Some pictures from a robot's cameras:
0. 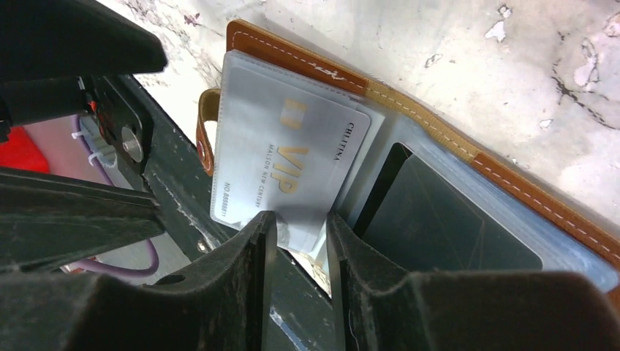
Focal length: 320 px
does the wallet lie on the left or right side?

Right

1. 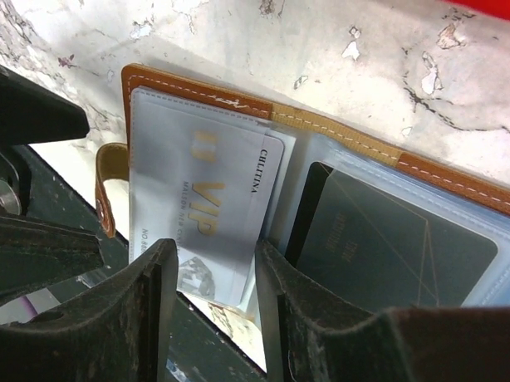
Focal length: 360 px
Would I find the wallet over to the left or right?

Right

